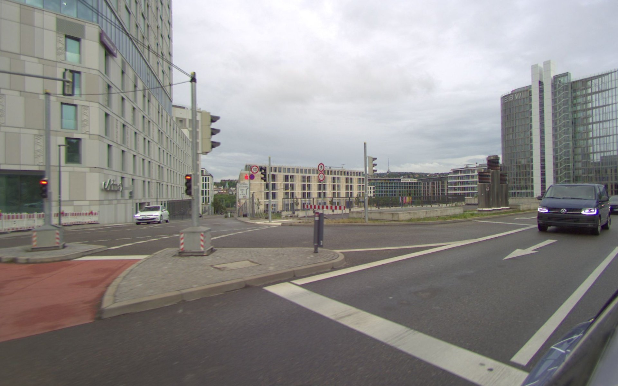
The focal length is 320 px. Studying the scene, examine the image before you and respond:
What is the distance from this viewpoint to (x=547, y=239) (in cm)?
1054

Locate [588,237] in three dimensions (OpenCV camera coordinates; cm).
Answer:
(975, 160, 1100)

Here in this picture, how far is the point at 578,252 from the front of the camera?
8.17 m

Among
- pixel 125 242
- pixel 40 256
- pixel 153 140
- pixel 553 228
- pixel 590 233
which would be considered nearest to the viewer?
pixel 40 256

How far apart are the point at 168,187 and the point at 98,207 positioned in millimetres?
31890

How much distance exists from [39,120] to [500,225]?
34.0 meters

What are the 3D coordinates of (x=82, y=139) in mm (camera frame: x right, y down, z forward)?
(-19764, -4288, 28360)

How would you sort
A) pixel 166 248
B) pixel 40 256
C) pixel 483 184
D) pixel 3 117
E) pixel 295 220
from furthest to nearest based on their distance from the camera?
1. pixel 3 117
2. pixel 483 184
3. pixel 295 220
4. pixel 166 248
5. pixel 40 256

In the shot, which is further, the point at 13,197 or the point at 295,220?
the point at 13,197

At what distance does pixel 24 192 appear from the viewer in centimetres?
2593

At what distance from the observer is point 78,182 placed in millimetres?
28145

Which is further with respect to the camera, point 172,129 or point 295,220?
point 172,129

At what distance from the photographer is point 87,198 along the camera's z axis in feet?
93.5

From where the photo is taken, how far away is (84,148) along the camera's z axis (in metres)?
28.5

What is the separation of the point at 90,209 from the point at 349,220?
80.1 ft

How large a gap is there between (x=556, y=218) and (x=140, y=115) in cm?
4481

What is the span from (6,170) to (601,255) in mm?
35557

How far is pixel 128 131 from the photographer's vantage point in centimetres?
3754

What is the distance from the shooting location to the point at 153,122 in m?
49.7

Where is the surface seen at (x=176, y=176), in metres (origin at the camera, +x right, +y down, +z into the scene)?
(-27.97, -2.65, 69.57)

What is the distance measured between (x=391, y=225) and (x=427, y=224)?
1.86 m

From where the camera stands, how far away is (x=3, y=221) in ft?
56.8

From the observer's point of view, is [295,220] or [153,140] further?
[153,140]
